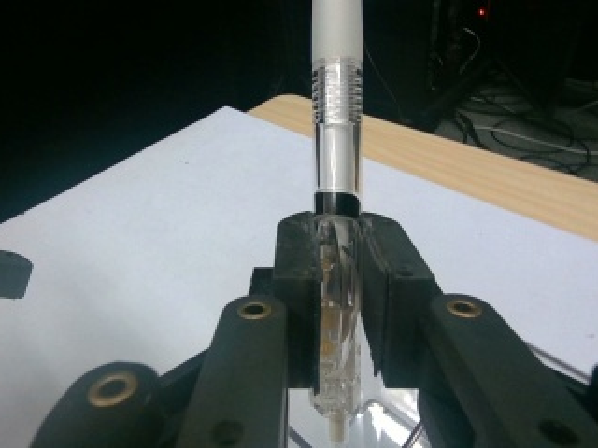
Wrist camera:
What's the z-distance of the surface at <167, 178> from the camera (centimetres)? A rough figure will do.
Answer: 39 centimetres
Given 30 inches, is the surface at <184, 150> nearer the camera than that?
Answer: yes
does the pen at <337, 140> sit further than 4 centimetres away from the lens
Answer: yes
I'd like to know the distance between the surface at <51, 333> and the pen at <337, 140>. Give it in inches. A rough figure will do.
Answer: 10 inches
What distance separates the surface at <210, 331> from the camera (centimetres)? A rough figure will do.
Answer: 25 centimetres
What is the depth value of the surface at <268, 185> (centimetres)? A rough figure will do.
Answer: 36 centimetres
